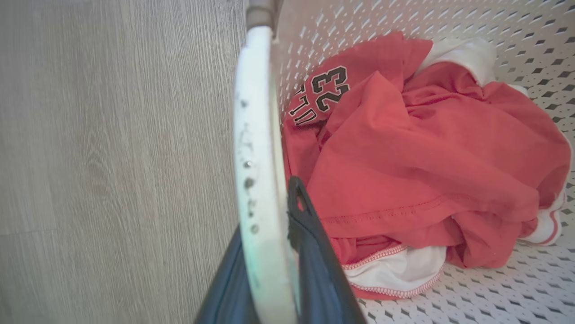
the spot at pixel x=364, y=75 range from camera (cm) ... 17.1
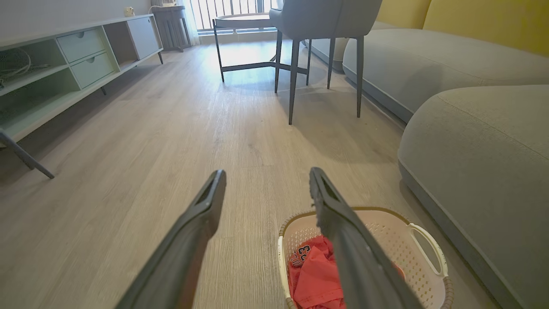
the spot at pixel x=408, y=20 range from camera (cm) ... 167.4
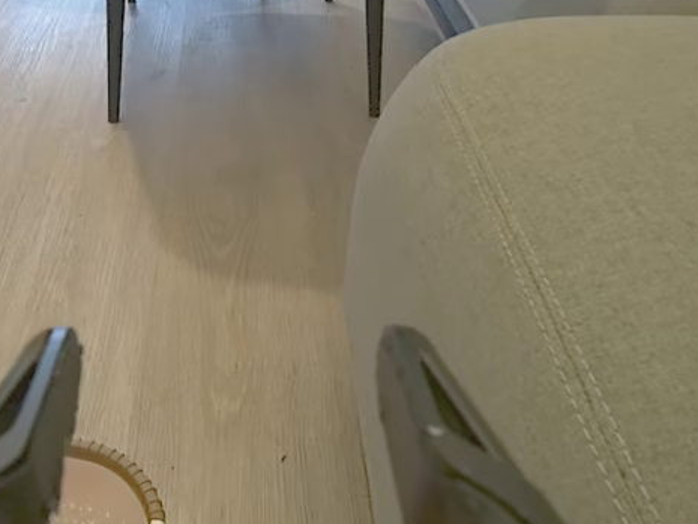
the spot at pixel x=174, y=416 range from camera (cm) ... 64.1
